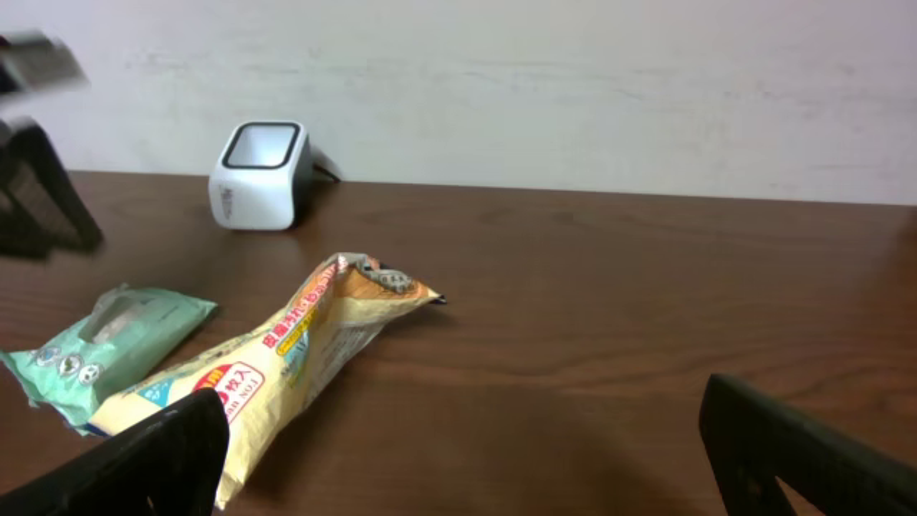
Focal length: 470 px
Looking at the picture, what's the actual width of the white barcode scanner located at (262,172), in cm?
About 10.5 cm.
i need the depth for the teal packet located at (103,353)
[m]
About 0.290 m.
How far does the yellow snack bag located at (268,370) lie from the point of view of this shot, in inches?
About 9.2 in.
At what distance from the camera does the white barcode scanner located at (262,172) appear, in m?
About 0.475 m.
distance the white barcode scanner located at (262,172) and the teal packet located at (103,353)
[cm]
About 23.7 cm.
